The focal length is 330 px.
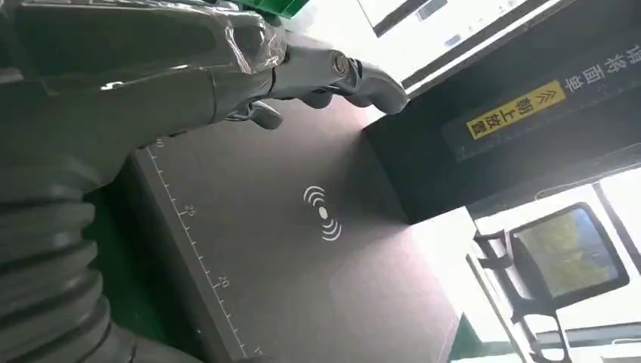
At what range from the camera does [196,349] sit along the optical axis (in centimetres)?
18.1

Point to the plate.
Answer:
[302,258]
